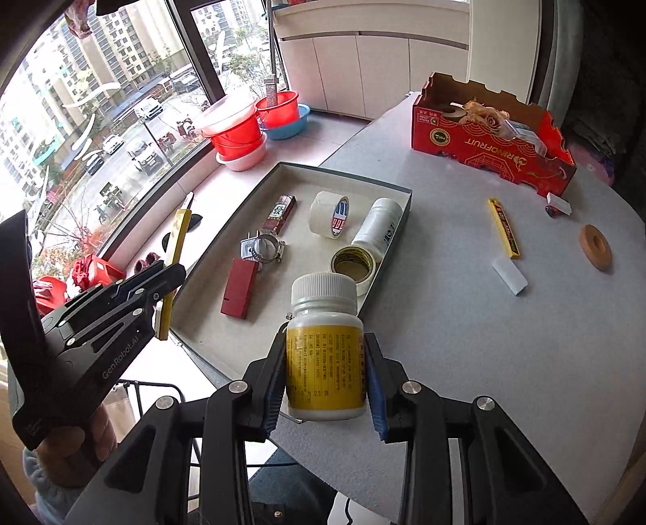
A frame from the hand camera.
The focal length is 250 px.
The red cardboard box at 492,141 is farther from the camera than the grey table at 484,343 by 5.4 cm.
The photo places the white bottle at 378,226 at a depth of 25.8 cm.
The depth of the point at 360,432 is 20.4 cm.
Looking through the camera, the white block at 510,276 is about 23.7 cm away.
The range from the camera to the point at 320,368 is 8.9 cm.
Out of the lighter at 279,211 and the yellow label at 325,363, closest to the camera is the yellow label.
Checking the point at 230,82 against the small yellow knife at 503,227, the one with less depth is the small yellow knife at 503,227.
